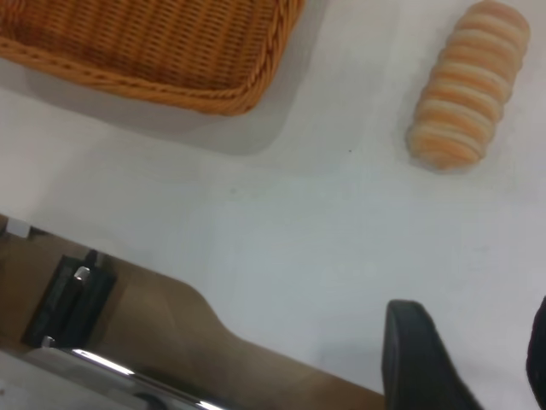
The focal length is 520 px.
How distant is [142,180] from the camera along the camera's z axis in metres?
0.435

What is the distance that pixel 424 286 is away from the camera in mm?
403

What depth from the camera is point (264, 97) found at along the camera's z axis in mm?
446

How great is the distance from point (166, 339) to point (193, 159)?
867mm

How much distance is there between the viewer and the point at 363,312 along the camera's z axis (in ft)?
1.315

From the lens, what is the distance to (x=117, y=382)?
886mm

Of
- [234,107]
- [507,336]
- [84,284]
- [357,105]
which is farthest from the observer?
[84,284]

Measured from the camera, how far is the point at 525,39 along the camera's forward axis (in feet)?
1.362

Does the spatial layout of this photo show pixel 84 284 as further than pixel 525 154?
Yes

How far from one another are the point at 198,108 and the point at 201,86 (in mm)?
95

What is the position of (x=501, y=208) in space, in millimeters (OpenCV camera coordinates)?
(183, 0, 413)

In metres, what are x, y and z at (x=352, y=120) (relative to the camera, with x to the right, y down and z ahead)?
(0.071, -0.075, 0.437)

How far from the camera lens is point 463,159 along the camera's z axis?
0.393 meters

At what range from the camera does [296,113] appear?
44.1 centimetres

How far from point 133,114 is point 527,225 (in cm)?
33.5

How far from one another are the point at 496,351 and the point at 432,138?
0.166 m

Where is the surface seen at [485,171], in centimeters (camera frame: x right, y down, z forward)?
(17.5, -3.0, 42.1)

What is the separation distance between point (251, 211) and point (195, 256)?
0.058 m

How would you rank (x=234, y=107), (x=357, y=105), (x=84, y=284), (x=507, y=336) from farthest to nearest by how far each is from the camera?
(x=84, y=284), (x=357, y=105), (x=507, y=336), (x=234, y=107)

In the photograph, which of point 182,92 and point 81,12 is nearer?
point 182,92

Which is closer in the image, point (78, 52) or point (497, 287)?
point (497, 287)

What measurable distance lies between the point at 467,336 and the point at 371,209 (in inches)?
4.66

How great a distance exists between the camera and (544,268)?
40.1cm
